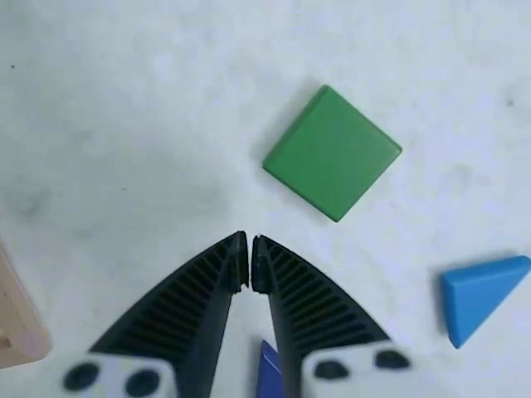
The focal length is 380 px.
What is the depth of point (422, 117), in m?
0.14
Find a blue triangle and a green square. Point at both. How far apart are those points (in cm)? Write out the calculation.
Blue triangle: at (482, 294), depth: about 15.4 cm
Green square: at (332, 154), depth: about 13.5 cm
Difference across the image: about 8.5 cm
Depth difference = 15.4 - 13.5 = 1.9 cm
Straight-line distance = sqrt(difference across the image^2 + depth difference^2) = sqrt(8.5^2 + 1.9^2) = 8.7 cm
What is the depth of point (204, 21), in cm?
13.1
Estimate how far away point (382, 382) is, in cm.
7.1
